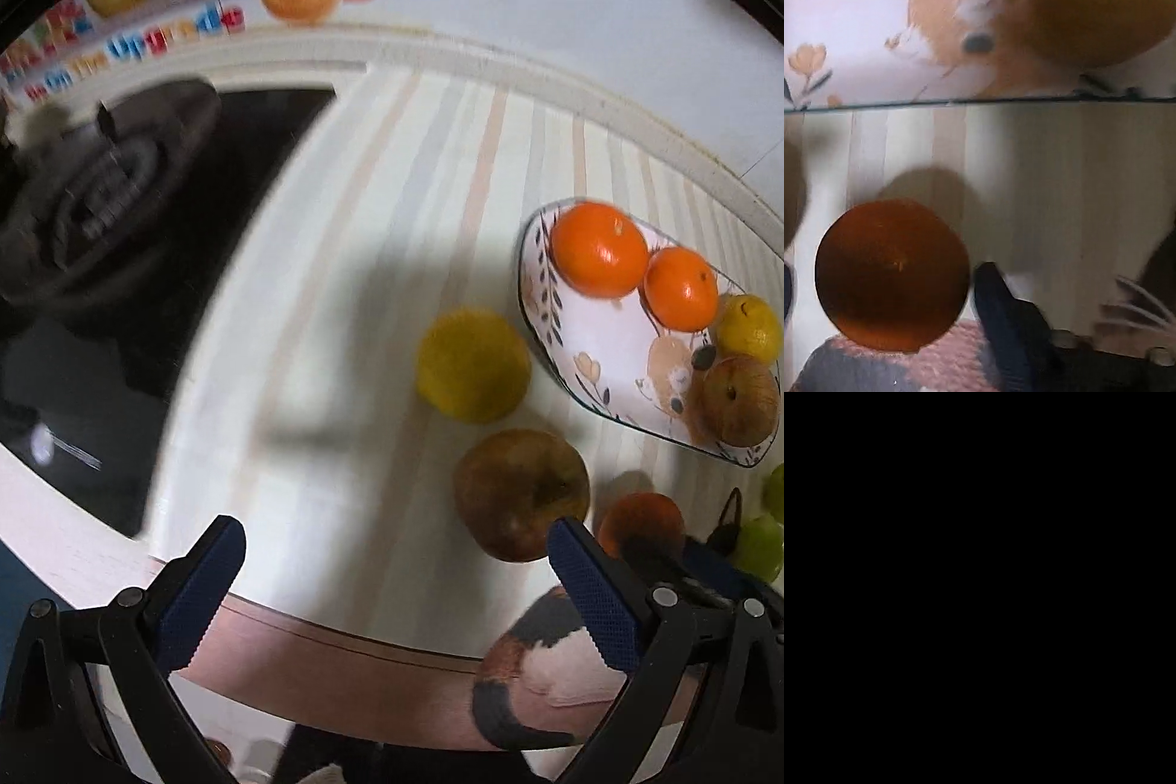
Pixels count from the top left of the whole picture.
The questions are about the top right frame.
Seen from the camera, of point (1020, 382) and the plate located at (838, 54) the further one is the plate located at (838, 54).
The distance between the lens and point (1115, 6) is 8.5 centimeters.
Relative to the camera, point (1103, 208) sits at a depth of 14.3 centimeters.
